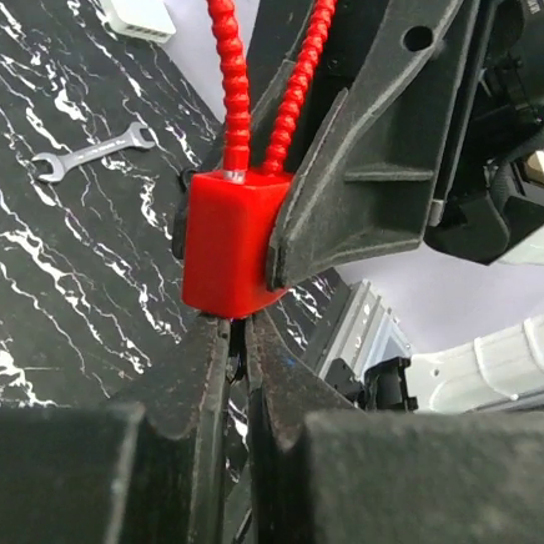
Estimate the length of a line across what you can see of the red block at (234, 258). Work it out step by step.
Actual size ≈ 3.0 cm
Edges: (232, 318), (238, 184)
Size in the image = sqrt((238 - 232)^2 + (318 - 184)^2) = 134 px
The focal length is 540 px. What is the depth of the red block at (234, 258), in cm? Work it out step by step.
Distance = focal length * actual size / size in the image = 540 * 3.0 / 134 = 12.1 cm
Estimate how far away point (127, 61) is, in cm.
71.3
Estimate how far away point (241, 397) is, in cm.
60.0
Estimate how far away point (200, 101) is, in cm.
79.1
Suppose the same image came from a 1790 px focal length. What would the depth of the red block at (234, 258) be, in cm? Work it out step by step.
Distance = focal length * actual size / size in the image = 1790 * 3.0 / 134 = 40.1 cm
